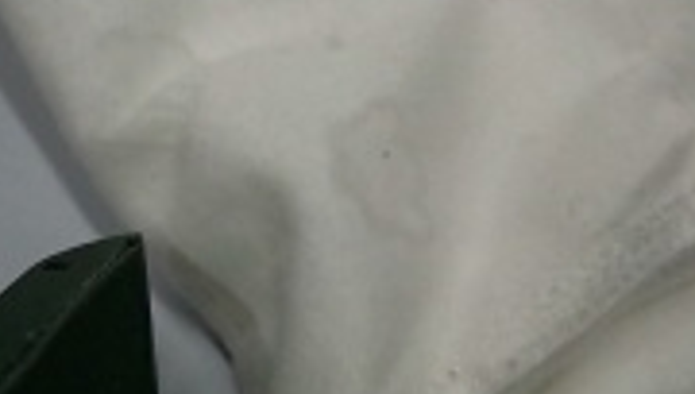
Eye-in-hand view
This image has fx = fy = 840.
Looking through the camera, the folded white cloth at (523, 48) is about 10.2 centimeters away.
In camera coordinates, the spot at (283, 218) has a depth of 9.1 centimeters.
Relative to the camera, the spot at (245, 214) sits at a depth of 9.5 centimeters.
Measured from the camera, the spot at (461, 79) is 9.9 centimeters away.
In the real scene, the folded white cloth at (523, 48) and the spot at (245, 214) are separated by 3.9 centimeters, point to point.
